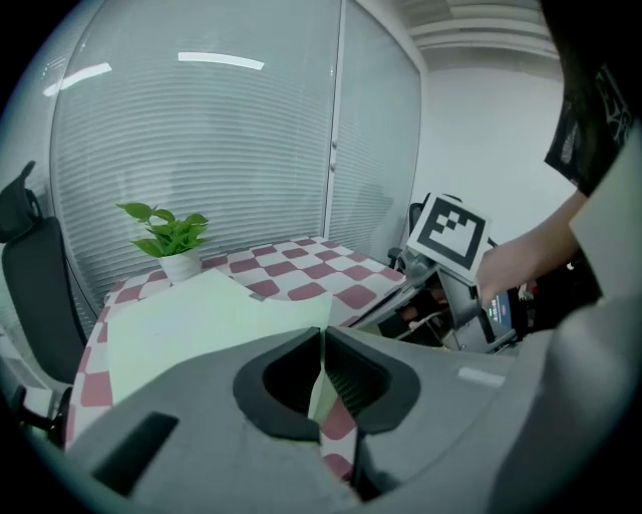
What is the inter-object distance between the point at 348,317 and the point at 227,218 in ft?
1.66

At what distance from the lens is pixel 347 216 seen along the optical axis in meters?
0.85

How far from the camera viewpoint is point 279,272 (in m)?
0.41

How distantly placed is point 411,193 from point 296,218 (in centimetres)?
129.9

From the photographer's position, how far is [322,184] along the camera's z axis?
676 mm

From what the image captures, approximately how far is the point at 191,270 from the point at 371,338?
1.319 feet

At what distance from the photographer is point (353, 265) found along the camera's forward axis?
0.48 metres

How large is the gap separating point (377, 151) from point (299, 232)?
728mm

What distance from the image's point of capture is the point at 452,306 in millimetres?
94

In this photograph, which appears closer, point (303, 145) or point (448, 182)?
point (303, 145)

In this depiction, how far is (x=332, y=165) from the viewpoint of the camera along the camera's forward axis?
2.130ft

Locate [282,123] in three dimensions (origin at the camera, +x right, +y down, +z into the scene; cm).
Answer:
(-14.9, -49.5, 45.6)

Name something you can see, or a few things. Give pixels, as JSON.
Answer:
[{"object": "small potted plant", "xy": [176, 246]}]

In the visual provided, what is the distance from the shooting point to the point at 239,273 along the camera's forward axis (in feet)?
1.27

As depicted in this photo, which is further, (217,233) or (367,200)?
(367,200)

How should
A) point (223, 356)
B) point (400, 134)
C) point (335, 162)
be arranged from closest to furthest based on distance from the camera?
point (223, 356) < point (335, 162) < point (400, 134)

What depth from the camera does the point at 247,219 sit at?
528 mm

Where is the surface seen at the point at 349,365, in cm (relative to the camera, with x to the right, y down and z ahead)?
(1.6, 6.4, 7.5)
